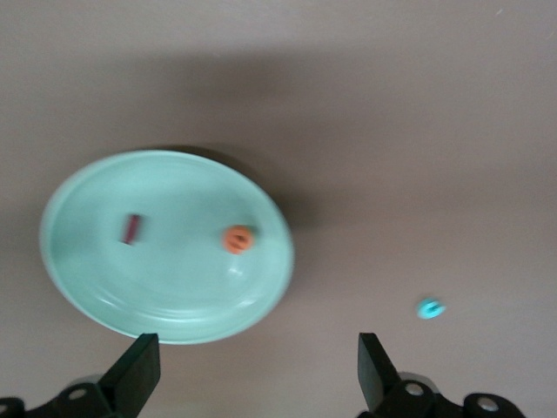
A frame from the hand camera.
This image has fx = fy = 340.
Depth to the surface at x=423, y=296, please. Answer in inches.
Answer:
14.5
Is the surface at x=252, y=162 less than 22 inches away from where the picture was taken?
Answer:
Yes.
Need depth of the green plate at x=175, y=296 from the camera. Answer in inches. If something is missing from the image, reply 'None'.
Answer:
12.9
